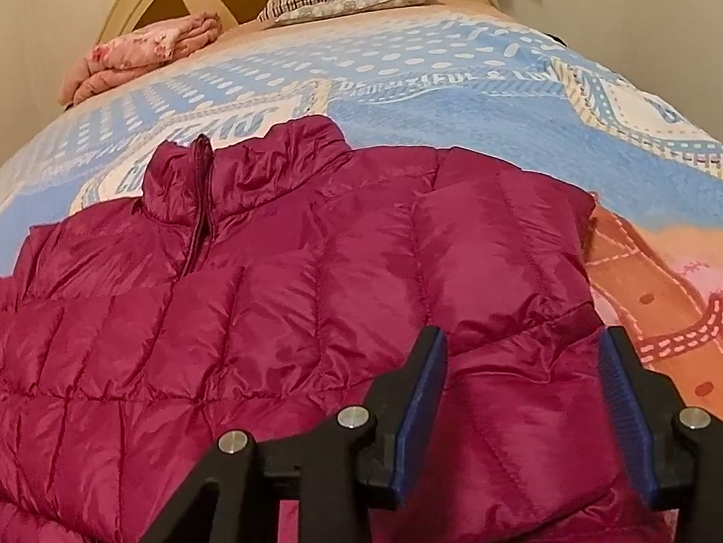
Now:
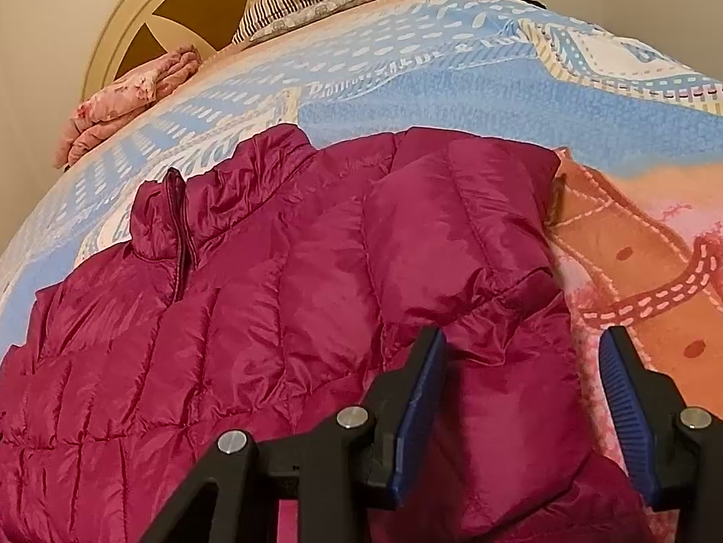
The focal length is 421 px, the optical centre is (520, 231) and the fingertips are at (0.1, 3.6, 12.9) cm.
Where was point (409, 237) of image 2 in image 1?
[467, 253]
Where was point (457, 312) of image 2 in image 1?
[509, 331]
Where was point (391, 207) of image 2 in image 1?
[448, 222]
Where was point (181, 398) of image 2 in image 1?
[199, 372]
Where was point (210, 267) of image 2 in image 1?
[231, 243]
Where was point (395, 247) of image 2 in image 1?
[452, 261]
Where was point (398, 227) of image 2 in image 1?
[456, 243]
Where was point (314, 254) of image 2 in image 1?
[358, 252]
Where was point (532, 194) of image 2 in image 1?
[576, 232]
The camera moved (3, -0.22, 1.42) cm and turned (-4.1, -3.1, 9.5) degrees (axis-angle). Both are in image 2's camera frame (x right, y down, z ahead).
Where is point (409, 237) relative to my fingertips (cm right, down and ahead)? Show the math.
In image 1: (467, 253)
Lens distortion: small
Without the rotation = (467, 253) rotated by (4.1, 3.1, -9.5) degrees = (492, 229)
Parallax in x = 492 − 409 = 83 px
Pixels from centre = 492 − 520 = -28 px
Depth = (focal length × move right − pixels from centre × move ahead) ÷ parallax = (421 × 3 − (-28) × 1.42) ÷ 83 = (1263 − (-39.76)) ÷ 83 = 1302.76 ÷ 83 = 15.7 cm
Right of the camera ≈ -4.3 cm
Down from the camera ≈ 0.2 cm
From the fingertips = (right, down, depth) − fingertips = (-4.3, 0.2, 15.7) − (0.1, 3.6, 12.9) = (-4.4, -3.4, 2.8) cm
Between the fingers? no
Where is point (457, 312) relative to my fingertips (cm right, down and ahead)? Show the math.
In image 1: (509, 331)
Lens distortion: small
Without the rotation = (509, 331) rotated by (4.1, 3.1, -9.5) degrees = (546, 298)
Parallax in x = 546 − 457 = 89 px
Pixels from centre = 546 − 520 = 26 px
Depth = (focal length × move right − pixels from centre × move ahead) ÷ parallax = (421 × 3 − 26 × 1.42) ÷ 89 = (1263 − 36.92) ÷ 89 = 1226.08 ÷ 89 = 13.8 cm
Right of the camera = (x − centre x) × depth ÷ focal length = (457 − 520) × 13.8 ÷ 421 = -2.1 cm
Down from the camera = (y − centre y) × depth ÷ focal length = (312 − 231) × 13.8 ÷ 421 = 2.7 cm
From the fingertips = (right, down, depth) − fingertips = (-2.1, 2.7, 13.8) − (0.1, 3.6, 12.9) = (-2.2, -0.9, 0.9) cm
Between the fingers? maybe
